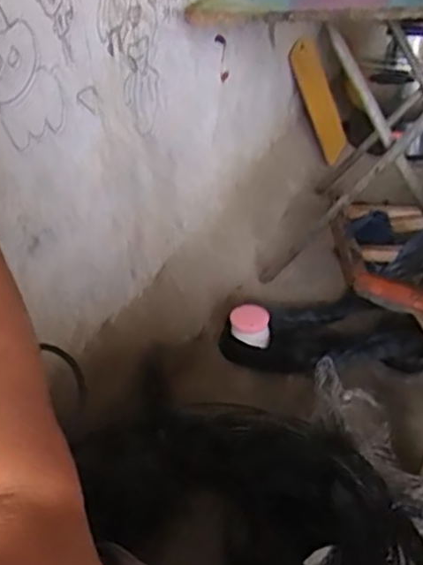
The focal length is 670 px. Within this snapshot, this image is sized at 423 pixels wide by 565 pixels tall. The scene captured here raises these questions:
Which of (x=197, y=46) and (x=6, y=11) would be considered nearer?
(x=6, y=11)

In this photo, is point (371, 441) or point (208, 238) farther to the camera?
point (208, 238)

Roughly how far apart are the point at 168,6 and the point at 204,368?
0.524m

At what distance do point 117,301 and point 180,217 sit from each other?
210mm

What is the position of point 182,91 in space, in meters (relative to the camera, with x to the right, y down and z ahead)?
(-0.047, -0.304, 1.073)

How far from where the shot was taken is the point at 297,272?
1211 millimetres

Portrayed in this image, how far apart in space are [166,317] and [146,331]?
5.6 cm

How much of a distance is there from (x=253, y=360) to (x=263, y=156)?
575mm

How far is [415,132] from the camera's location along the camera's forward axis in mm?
1008

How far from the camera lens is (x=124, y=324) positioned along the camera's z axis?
37.77 inches

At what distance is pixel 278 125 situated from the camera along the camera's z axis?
1554 mm

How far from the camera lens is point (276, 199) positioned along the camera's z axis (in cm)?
144.7

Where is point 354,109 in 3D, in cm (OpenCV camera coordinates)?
(37.8, -45.8, 179.8)

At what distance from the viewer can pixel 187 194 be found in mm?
1092

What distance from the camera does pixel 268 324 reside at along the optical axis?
1032mm

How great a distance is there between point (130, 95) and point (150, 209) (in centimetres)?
17.1

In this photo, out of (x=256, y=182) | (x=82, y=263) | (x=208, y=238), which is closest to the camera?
(x=82, y=263)

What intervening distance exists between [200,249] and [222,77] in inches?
12.04

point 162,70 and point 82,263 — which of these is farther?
point 162,70

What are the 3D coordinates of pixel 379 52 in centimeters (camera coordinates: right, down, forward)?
(36.6, -50.2, 148.7)

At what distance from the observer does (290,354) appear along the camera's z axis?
1.020m

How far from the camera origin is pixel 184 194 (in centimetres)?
107.9

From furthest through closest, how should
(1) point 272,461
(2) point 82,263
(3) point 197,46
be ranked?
(3) point 197,46 > (2) point 82,263 > (1) point 272,461
